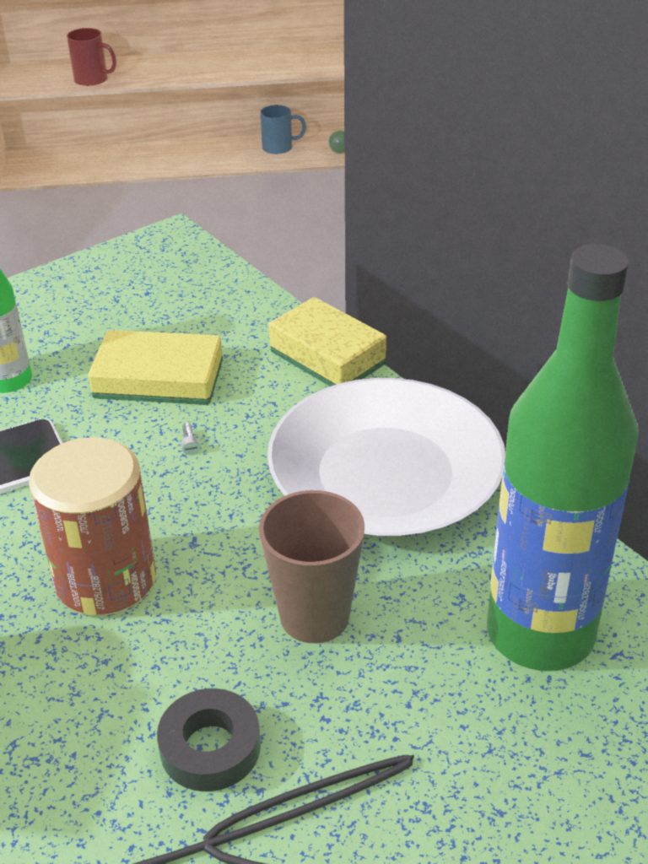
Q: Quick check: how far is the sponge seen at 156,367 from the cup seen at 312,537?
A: 26.9cm
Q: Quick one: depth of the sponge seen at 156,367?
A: 101.3cm
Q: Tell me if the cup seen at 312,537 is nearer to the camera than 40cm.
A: No
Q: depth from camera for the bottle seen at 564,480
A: 68.1cm
